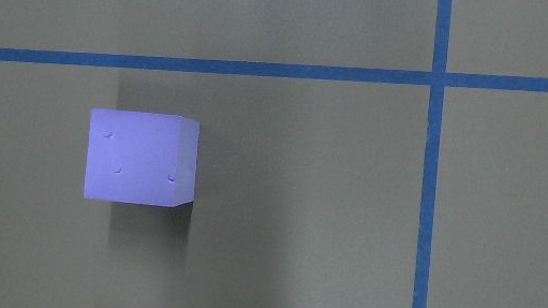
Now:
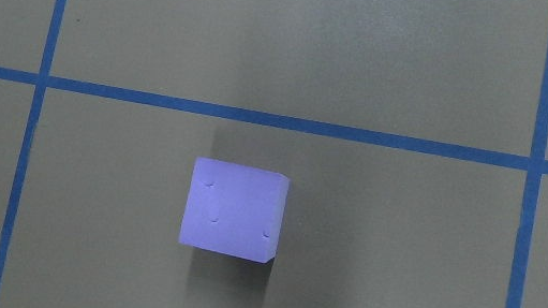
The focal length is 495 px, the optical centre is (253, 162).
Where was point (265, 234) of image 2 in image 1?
[170, 178]
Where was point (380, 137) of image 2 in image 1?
[285, 69]
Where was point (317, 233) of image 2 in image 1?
[233, 173]
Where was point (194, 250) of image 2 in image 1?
[111, 205]
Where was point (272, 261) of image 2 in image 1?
[189, 205]
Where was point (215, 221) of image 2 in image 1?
[118, 171]
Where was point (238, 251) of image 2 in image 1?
[146, 199]
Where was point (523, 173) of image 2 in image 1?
[427, 88]
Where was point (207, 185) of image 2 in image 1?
[106, 135]
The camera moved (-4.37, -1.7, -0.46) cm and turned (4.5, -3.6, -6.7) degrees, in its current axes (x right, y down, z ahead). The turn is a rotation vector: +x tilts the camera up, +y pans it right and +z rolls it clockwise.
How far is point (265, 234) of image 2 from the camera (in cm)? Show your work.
In image 1: (170, 178)
Lens distortion: small
With the camera's turn undone = (170, 178) rotated by (-4.5, 3.6, 6.7) degrees = (198, 209)
Parallax in x = 198 - 265 = -67 px
Pixels from centre = 198 - 253 = -55 px
Depth = (focal length × move right - pixels from centre × move ahead) / parallax = (495 × (-4.37) - (-55) × (-0.46)) / (-67) = (-2163.15 - 25.3) / (-67) = -2188.45 / (-67) = 32.7 cm
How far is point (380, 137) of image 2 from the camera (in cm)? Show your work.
In image 1: (285, 69)
Lens distortion: small
With the camera's turn undone = (285, 69) rotated by (-4.5, 3.6, 6.7) degrees = (324, 114)
Parallax in x = 324 - 380 = -56 px
Pixels from centre = 324 - 253 = 71 px
Depth = (focal length × move right - pixels from centre × move ahead) / parallax = (495 × (-4.37) - 71 × (-0.46)) / (-56) = (-2163.15 - (-32.66)) / (-56) = -2130.49 / (-56) = 38.0 cm
